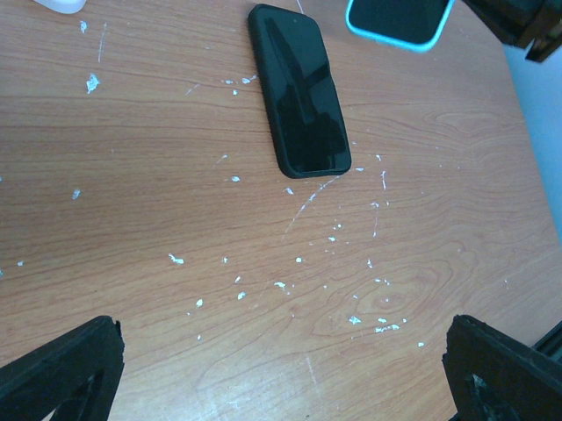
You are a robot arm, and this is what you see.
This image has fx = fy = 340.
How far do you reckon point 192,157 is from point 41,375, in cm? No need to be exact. Looks like 19 cm.
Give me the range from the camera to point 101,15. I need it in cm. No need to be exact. Around 22 cm.
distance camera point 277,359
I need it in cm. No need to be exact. About 24 cm from the camera.
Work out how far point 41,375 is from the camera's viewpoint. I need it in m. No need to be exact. Roughly 0.06 m.
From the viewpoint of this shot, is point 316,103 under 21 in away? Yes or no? Yes.
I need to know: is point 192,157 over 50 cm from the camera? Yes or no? No.
